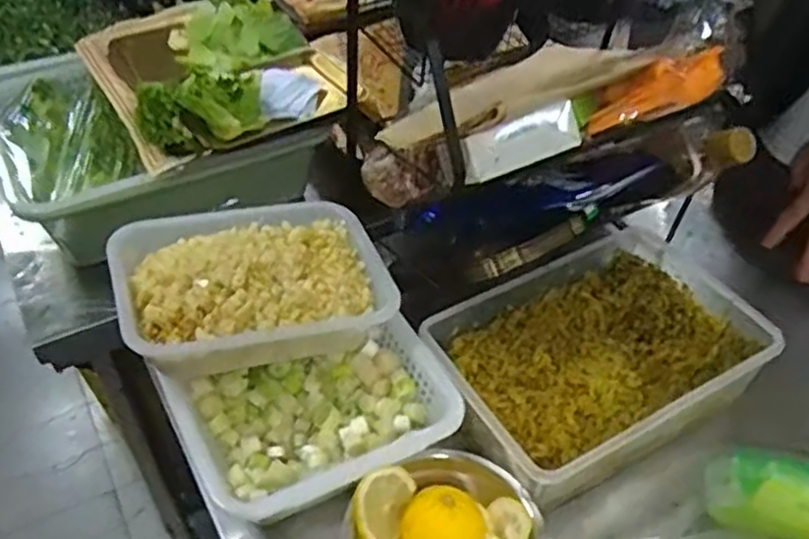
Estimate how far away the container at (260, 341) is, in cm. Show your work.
Edge pixels: (115, 309), (382, 261)
True size: about 26.4 cm
Size in pixels = sqrt((382 - 115)^2 + (309 - 261)^2) = 271 px
Focal length: about 710 px
Distance = focal length * true size / size in pixels = 710 * 26.4 / 271 = 69.2 cm
